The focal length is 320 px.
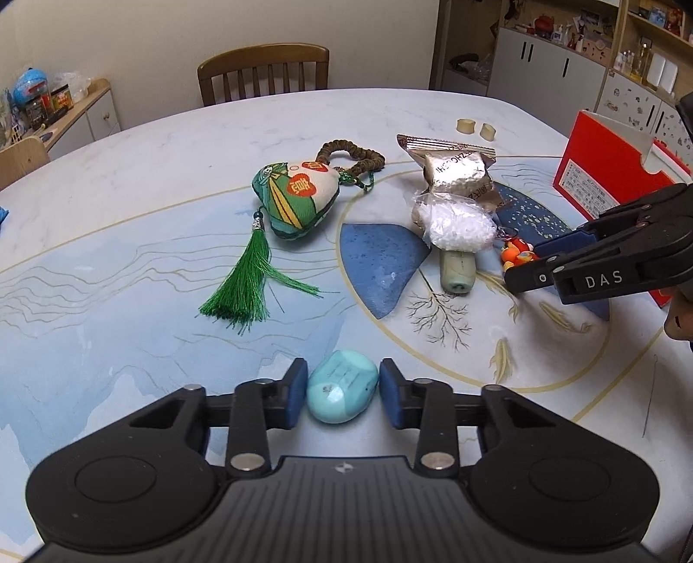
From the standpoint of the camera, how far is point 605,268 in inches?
4.56

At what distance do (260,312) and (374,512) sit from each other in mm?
163

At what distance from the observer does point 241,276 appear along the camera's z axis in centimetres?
20.5

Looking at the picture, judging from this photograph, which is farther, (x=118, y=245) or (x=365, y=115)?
(x=365, y=115)

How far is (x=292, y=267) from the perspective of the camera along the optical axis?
223mm

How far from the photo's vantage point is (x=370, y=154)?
0.32 meters

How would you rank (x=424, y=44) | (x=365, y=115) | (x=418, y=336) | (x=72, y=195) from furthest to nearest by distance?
(x=424, y=44) > (x=365, y=115) > (x=72, y=195) > (x=418, y=336)

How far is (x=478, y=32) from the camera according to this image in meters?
2.00

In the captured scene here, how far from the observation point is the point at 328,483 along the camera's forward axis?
0.05 metres

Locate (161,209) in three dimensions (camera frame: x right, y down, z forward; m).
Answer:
(-0.174, -0.076, 0.269)

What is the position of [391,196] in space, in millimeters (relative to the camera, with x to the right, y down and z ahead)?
(43, -84, 285)

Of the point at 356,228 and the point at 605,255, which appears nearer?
the point at 605,255

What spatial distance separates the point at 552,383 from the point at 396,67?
4.477 ft

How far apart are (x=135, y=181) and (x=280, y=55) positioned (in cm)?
87.0

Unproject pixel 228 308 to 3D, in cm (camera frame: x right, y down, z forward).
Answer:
(-7.1, 1.2, 19.0)

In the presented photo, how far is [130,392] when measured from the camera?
155 millimetres

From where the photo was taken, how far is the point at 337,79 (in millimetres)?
1085

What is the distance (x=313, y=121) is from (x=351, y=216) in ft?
0.74

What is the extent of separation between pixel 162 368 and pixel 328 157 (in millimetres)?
253

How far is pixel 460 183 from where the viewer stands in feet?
0.79

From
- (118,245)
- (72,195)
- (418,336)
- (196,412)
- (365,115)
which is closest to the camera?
(196,412)

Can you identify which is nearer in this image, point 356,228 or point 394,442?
point 394,442

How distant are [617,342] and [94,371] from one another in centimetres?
38.0
